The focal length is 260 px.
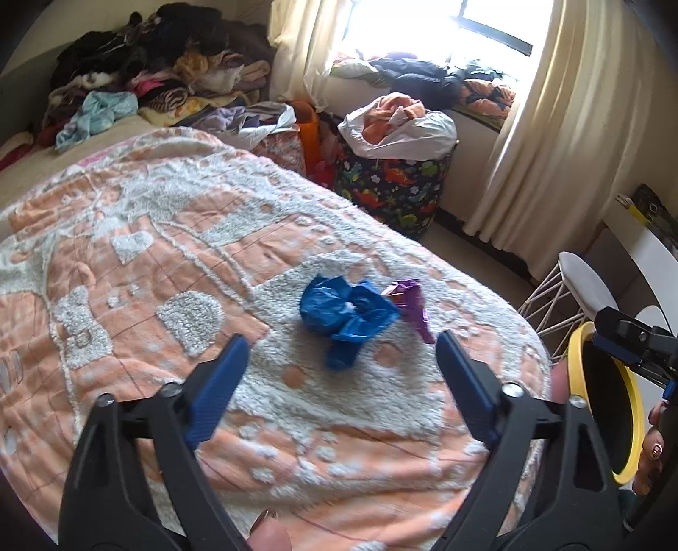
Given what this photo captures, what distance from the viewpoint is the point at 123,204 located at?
0.836 ft

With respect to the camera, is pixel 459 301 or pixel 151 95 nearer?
pixel 459 301

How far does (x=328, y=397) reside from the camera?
0.159 m

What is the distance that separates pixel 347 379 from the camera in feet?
0.562

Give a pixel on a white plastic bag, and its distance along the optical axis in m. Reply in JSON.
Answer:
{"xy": [407, 129], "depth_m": 0.856}

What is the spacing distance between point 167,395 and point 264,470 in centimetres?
8.5

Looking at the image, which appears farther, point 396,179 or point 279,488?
point 396,179

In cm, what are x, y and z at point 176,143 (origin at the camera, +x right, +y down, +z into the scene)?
(-30.8, -24.0, 38.2)

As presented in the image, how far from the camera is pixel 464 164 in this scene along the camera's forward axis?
1.129 meters

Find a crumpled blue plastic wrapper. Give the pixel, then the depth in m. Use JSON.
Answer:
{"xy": [350, 315], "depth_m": 0.181}

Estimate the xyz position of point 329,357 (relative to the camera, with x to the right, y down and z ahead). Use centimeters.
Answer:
(-0.6, 6.0, 17.2)

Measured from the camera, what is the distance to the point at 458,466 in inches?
5.10

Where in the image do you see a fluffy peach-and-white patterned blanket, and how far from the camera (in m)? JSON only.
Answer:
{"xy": [178, 237], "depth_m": 0.229}

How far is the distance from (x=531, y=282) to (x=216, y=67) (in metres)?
2.092

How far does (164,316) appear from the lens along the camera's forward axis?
0.540 feet

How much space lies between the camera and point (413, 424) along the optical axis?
0.155 metres

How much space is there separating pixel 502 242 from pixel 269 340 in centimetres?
131.0

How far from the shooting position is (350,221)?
0.302m

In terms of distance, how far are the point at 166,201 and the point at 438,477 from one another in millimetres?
393

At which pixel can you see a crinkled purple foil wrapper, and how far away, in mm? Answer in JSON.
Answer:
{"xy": [409, 302], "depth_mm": 196}

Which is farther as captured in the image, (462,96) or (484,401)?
(462,96)
